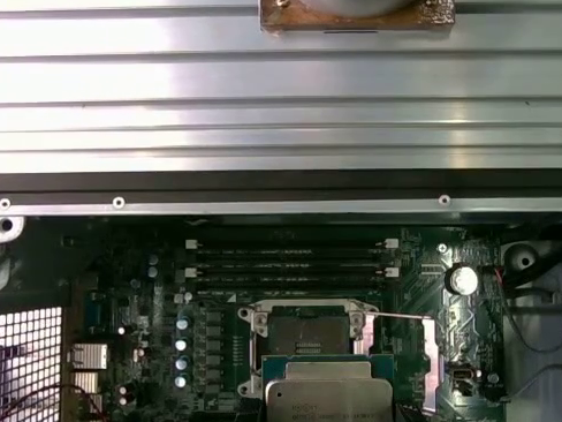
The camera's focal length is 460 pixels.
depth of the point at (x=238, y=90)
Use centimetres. 38.1 cm.
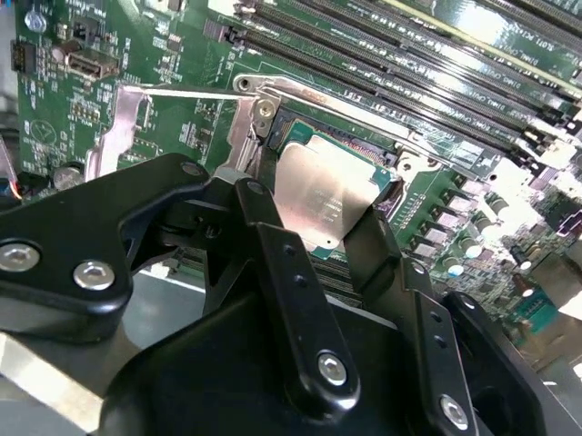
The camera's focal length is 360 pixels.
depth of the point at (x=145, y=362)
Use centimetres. 5.6 cm.
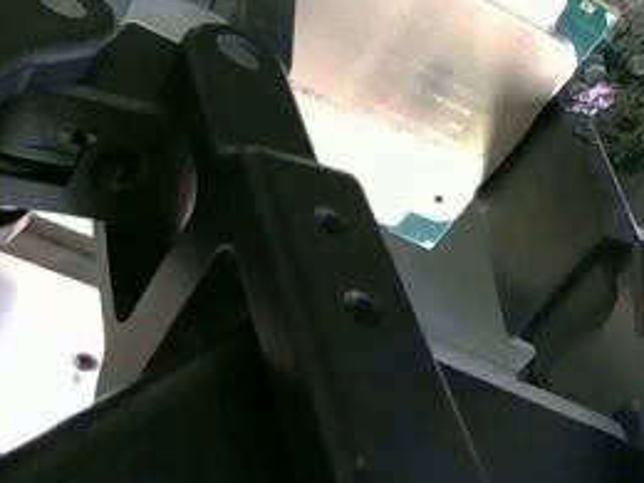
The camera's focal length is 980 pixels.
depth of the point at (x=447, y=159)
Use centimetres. 15.6 cm.
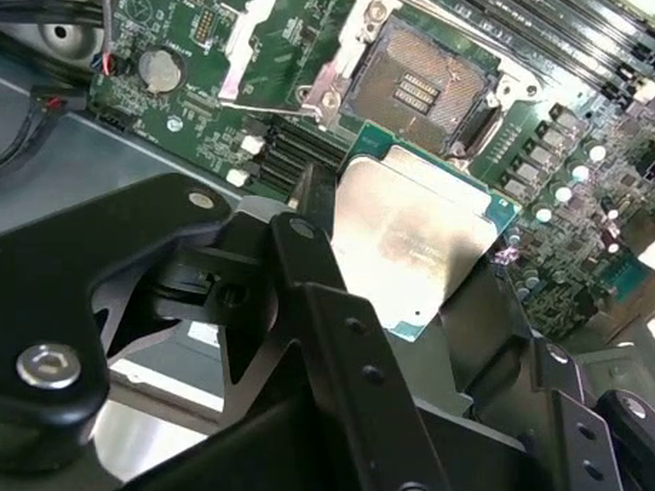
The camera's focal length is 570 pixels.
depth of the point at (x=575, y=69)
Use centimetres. 26.1 cm.
